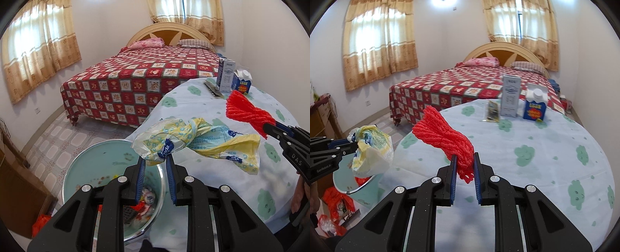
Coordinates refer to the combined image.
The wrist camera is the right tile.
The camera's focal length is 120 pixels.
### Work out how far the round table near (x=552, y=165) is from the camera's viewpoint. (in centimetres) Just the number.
19

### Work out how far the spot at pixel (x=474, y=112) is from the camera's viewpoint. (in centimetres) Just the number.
39

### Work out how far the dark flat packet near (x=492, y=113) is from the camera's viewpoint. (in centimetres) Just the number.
36

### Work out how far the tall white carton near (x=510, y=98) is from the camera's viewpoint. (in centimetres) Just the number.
34

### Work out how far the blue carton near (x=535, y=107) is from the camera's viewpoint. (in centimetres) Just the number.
32

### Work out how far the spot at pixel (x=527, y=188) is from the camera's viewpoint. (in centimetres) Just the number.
6

